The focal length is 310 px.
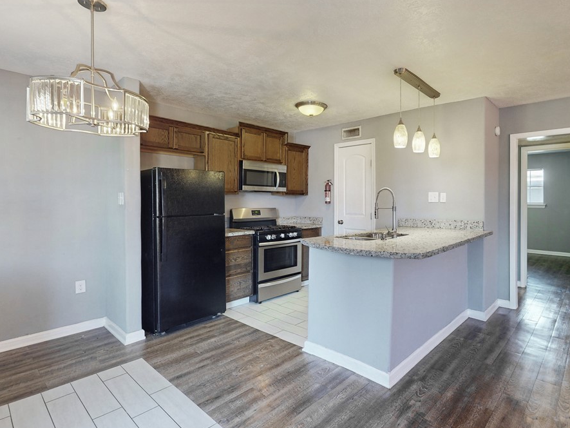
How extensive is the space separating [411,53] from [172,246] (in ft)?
8.76

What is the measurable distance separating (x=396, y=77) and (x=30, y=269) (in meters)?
3.69

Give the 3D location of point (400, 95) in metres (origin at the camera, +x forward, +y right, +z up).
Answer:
(3.28, 1.23, 1.27)

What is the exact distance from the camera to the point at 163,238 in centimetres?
304

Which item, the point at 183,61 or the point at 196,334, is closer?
the point at 183,61

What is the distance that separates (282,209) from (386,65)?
3099 mm

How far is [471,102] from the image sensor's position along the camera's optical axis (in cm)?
332

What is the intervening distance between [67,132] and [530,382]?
4.34 m

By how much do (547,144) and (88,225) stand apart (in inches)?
231

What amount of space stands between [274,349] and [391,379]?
3.36 feet

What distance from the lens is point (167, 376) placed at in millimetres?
2363

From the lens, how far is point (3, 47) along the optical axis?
233 cm

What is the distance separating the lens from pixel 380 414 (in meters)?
1.91

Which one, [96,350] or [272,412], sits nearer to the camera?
[272,412]

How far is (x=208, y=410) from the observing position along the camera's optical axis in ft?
6.52

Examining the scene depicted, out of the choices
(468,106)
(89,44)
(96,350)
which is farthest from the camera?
(468,106)

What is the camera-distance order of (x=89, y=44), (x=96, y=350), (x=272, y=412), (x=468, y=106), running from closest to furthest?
(x=272, y=412)
(x=89, y=44)
(x=96, y=350)
(x=468, y=106)

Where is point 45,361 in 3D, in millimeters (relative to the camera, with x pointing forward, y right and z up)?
(2622, -1908, -1178)

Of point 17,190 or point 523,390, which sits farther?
point 17,190

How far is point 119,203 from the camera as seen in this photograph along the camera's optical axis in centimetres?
296

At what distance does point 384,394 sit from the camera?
2.10 metres

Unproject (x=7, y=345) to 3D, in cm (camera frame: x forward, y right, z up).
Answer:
(281, -236, -112)

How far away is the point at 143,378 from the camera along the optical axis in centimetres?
235
